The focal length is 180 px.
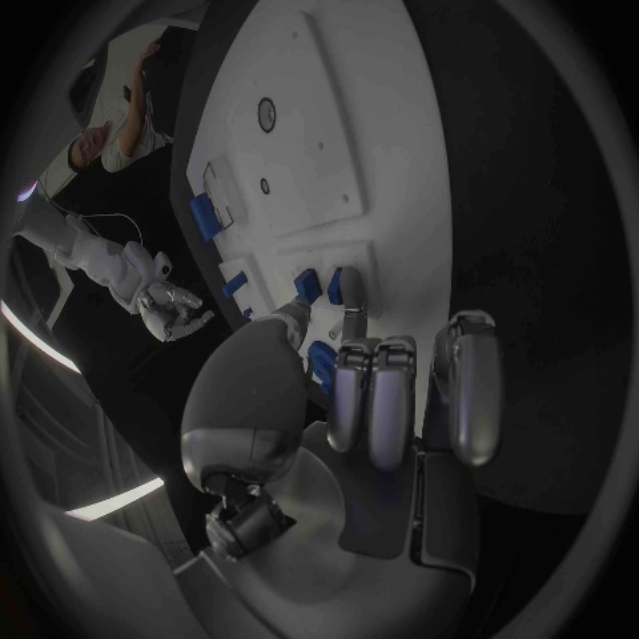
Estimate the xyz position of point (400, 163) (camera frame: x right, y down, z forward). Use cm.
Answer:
(4.2, -6.8, 7.8)

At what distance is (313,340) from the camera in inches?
9.40

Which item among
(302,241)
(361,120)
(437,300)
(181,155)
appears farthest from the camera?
(181,155)

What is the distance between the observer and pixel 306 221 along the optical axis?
0.132 m

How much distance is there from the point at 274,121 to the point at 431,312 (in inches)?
6.13

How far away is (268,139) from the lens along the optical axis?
109 millimetres

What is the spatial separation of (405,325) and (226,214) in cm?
21.3

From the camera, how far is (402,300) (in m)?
0.124

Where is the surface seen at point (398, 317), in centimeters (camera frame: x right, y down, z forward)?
(6.0, -0.2, 13.4)

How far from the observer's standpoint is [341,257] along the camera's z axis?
0.422 feet

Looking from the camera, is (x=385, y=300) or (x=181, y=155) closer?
(x=385, y=300)

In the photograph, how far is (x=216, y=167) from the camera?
0.155 m

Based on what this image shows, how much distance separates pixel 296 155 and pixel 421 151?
0.263 feet

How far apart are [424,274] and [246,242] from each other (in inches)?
8.59

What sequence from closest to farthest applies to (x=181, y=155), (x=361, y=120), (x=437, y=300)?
1. (x=361, y=120)
2. (x=437, y=300)
3. (x=181, y=155)

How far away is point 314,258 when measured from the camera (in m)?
0.147

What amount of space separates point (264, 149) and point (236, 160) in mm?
63

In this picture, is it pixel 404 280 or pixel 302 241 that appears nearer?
pixel 404 280

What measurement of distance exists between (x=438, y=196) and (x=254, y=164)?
0.145 meters

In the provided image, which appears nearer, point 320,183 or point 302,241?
point 320,183

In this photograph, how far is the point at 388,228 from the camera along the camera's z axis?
0.339ft

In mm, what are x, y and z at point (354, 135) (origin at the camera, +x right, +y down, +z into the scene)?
(19, -86, 84)

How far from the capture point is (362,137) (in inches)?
3.23
